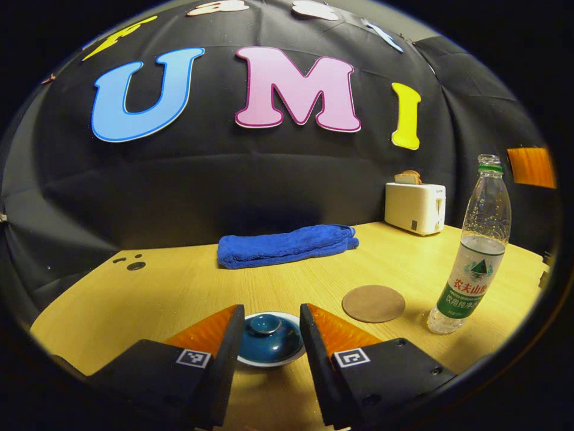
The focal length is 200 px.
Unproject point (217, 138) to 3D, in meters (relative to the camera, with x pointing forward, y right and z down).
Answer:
(0.380, -0.155, -0.202)

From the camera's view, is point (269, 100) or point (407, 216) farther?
point (407, 216)

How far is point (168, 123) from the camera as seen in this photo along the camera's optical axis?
1.036 ft

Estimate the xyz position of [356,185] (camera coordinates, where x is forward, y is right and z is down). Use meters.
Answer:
(0.525, 0.206, -0.100)

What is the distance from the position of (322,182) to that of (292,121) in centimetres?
19.5

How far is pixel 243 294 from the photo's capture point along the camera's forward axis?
0.905 ft

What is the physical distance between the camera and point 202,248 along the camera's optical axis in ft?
1.59

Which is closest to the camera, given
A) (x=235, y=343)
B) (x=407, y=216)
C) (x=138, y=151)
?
(x=235, y=343)

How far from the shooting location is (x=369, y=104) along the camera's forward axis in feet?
1.42

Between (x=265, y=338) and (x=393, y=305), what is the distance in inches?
7.40

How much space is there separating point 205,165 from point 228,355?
426 millimetres

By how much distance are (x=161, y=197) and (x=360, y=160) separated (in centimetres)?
55.1

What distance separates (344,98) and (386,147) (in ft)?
0.68

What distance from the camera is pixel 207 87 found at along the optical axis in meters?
0.32

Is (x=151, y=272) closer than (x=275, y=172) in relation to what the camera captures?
Yes

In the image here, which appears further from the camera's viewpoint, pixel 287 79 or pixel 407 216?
pixel 407 216

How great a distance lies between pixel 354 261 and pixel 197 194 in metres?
0.40

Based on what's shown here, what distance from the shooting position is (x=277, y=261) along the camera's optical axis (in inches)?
15.20

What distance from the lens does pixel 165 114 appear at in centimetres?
30.4

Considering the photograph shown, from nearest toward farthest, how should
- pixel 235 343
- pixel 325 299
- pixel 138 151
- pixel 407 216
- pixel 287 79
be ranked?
1. pixel 235 343
2. pixel 325 299
3. pixel 138 151
4. pixel 287 79
5. pixel 407 216

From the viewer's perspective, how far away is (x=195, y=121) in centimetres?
34.5

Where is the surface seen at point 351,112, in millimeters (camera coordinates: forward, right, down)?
(430, 185, -317)

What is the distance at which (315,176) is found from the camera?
0.48 meters
